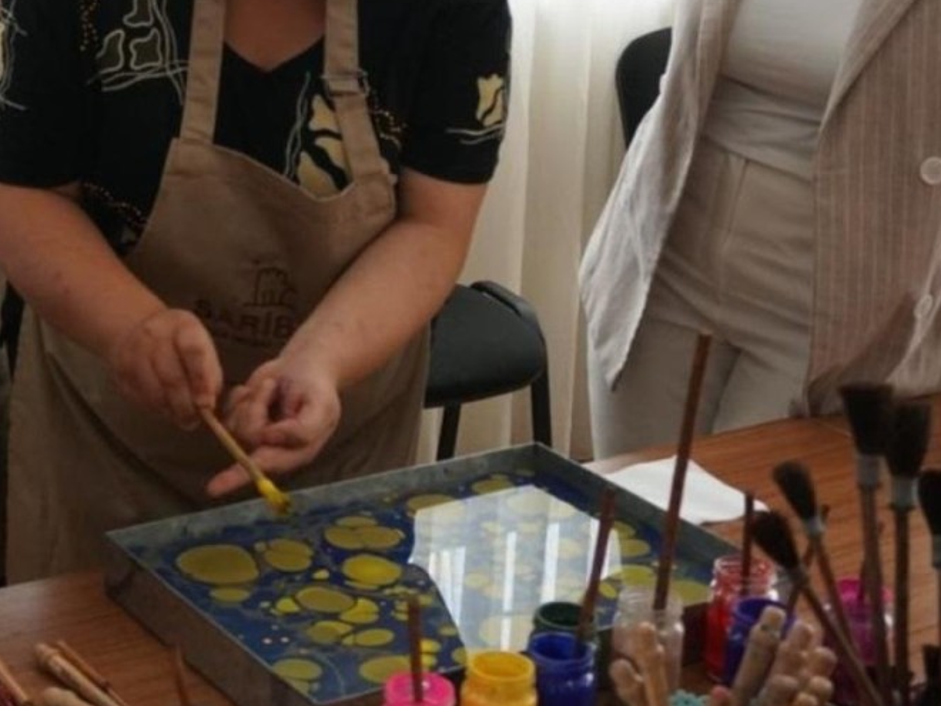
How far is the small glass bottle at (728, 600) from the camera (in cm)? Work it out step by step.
Opposite edges: (736, 554), (715, 678)
True span across the line of sight ≈ 9.6 cm
Span in the image = √((736 − 715)² + (678 − 554)²) = 126 px
Focal length ≈ 1950 px
Distance = focal length × true span ÷ span in the image = 1950 × 9.6 ÷ 126 = 148.6 cm
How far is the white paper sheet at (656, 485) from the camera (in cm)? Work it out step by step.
Opposite edges: (629, 464), (739, 519)
True span across the line of sight ≈ 11.5 cm
Span in the image = √((739 − 629)² + (519 − 464)²) = 123 px
Distance = focal length × true span ÷ span in the image = 1950 × 11.5 ÷ 123 = 182.3 cm
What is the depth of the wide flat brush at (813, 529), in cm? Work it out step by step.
Opposite edges: (783, 461), (864, 664)
True span across the line of sight ≈ 13.2 cm
Span in the image = √((864 − 783)² + (664 − 461)²) = 219 px
Distance = focal length × true span ÷ span in the image = 1950 × 13.2 ÷ 219 = 117.5 cm
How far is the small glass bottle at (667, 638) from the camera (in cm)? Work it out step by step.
Opposite edges: (675, 590), (675, 689)
True span across the line of sight ≈ 7.2 cm
Span in the image = 689 − 590 = 99 px
Distance = focal length × true span ÷ span in the image = 1950 × 7.2 ÷ 99 = 141.8 cm
